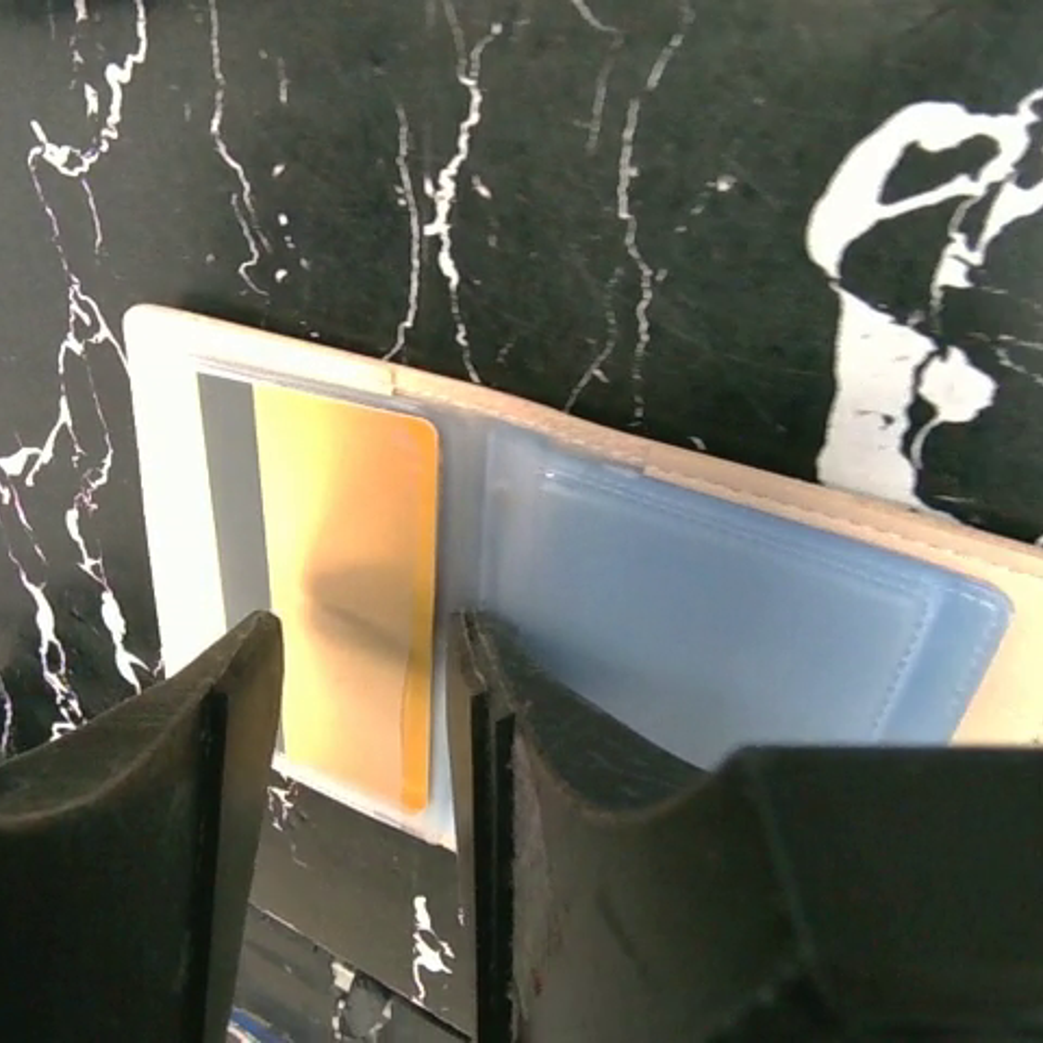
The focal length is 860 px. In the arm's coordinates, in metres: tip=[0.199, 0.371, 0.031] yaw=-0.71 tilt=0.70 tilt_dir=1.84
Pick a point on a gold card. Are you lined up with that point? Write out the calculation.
Gold card: pixel (348, 472)
Going straight down, the gripper lands at: (395, 600)
Offset right in the picture ≈ -0.010 m
Offset up in the picture ≈ 0.023 m
Picture right, in the arm's axes = (cos(yaw), sin(yaw)) = (cos(-0.71), sin(-0.71)) = (0.758, -0.652)
Picture up, in the arm's axes = (-sin(yaw), cos(yaw)) = (0.652, 0.758)
Move = offset right * picture right + offset up * picture up = -0.010 * (0.758, -0.652) + 0.023 * (0.652, 0.758) = (0.007, 0.024) m
Goal = tip + move = (0.199, 0.371) + (0.007, 0.024) = (0.206, 0.395) m
Distance to move = sqrt(0.007^2 + 0.024^2) = 0.025 m
Lined up (within 0.02 m)? 0.025 >= 0.02, so no
